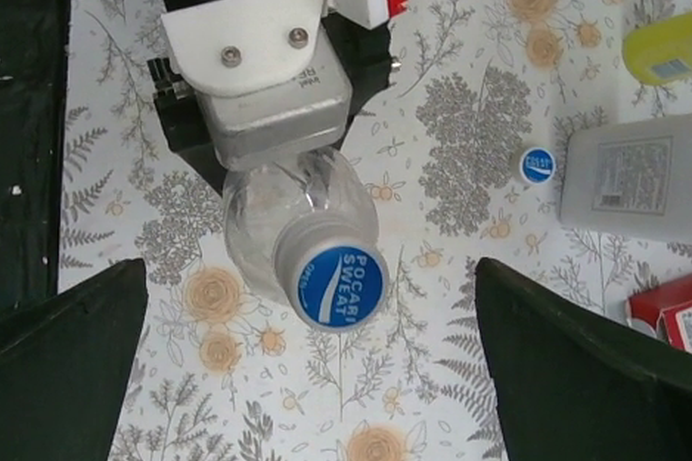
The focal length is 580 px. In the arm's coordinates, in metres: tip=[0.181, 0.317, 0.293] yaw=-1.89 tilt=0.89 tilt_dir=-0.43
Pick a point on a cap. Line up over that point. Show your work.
Cap: at (332, 274)
Going straight down, the gripper lands at: (304, 267)
Offset right in the image ≈ 0.008 m
Offset up in the image ≈ -0.002 m
Image right, in the arm's axes = (cos(yaw), sin(yaw)) = (cos(-1.89), sin(-1.89)) = (-0.314, -0.949)
Image up, in the arm's axes = (-sin(yaw), cos(yaw)) = (0.949, -0.314)
Move = offset right × image right + offset up × image up = 0.008 × (-0.314, -0.949) + (-0.002) × (0.949, -0.314) = (-0.004, -0.007) m
Target = tip + move = (0.181, 0.317) + (-0.004, -0.007) = (0.177, 0.310) m
Distance to move = √((-0.004)² + (-0.007)²) = 0.008 m
Lined up already (within 0.02 m)? 0.008 < 0.02, so yes
